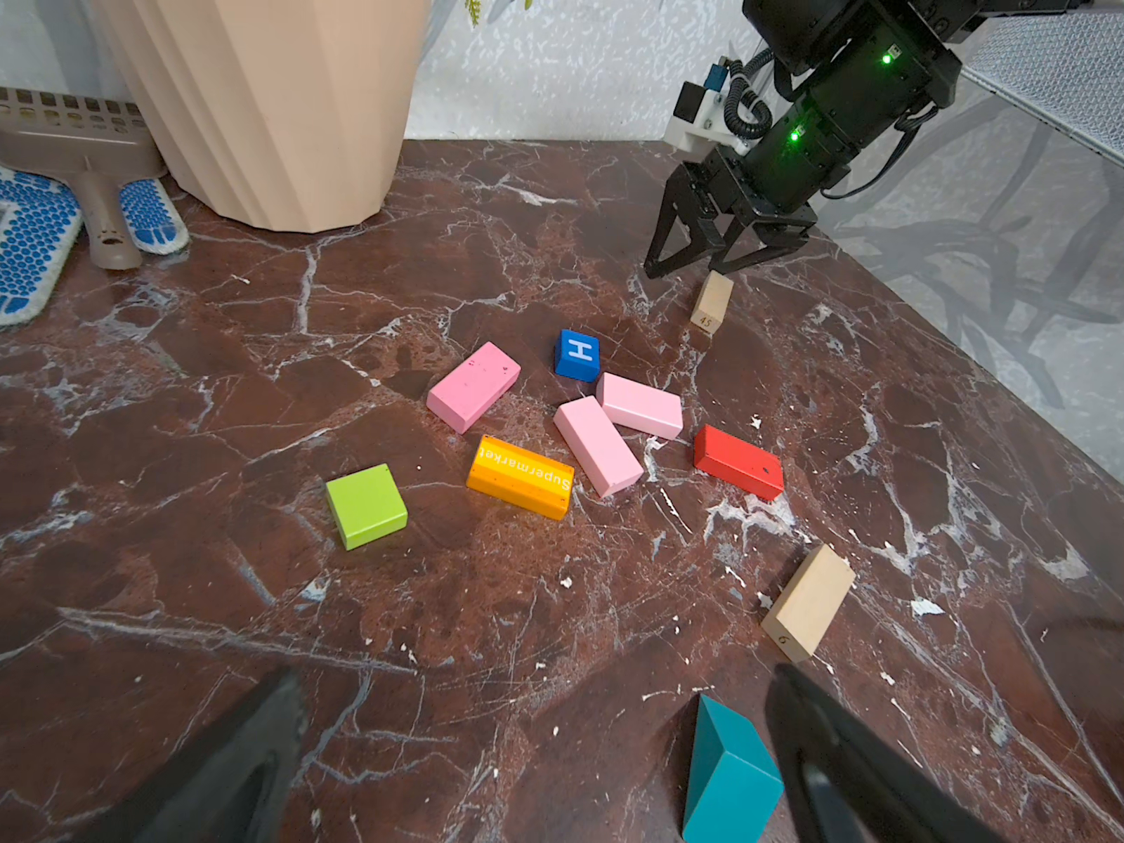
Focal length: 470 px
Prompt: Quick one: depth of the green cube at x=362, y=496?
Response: 9.2 inches

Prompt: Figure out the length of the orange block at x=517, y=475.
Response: 2.2 inches

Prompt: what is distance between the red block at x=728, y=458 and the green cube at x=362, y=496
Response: 9.3 inches

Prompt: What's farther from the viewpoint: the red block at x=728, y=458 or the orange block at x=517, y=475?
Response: the red block

